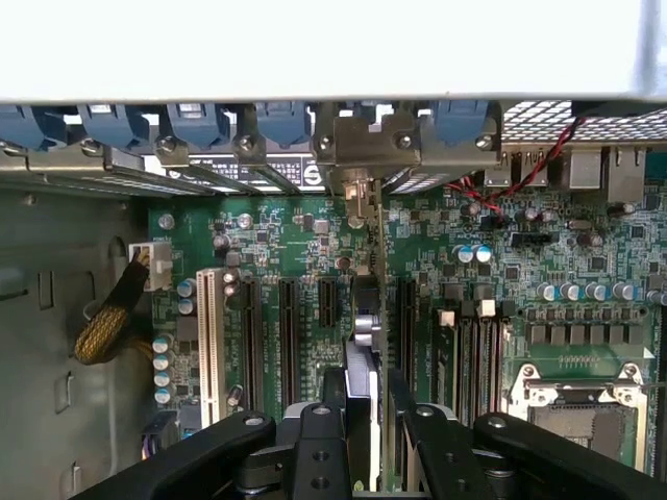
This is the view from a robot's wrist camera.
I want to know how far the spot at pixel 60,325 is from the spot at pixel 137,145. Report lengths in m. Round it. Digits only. 0.10
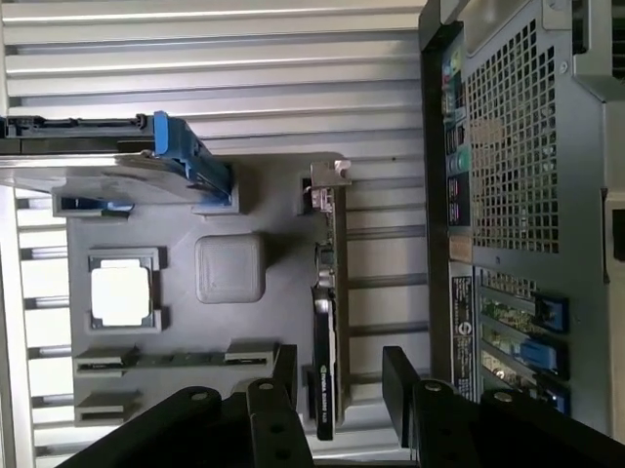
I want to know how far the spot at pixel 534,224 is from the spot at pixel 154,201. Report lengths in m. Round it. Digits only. 0.24
